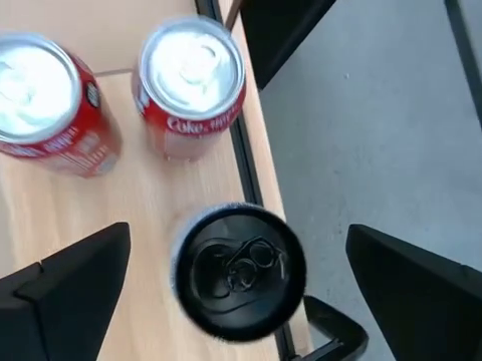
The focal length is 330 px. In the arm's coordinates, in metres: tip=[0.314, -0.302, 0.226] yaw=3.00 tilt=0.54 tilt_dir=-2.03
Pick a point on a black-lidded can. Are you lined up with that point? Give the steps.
Black-lidded can: at (238, 270)
Going straight down, the gripper lands at: (230, 237)
Gap right in the image ≈ 0.003 m
Gap up in the image ≈ -0.013 m
Image right, in the arm's axes = (cos(yaw), sin(yaw)) = (cos(3.00), sin(3.00)) = (-0.990, 0.141)
Image up, in the arm's axes = (-sin(yaw), cos(yaw)) = (-0.141, -0.990)
Move = gap right · image right + gap up · image up = 0.003 · (-0.990, 0.141) + (-0.013) · (-0.141, -0.990) = (-0.001, 0.013) m
Goal = tip + move = (0.314, -0.302) + (-0.001, 0.013) = (0.313, -0.289) m
Length of the move = √((-0.001)² + 0.013²) = 0.013 m
Lined up (within 0.02 m)? 0.013 < 0.02, so yes
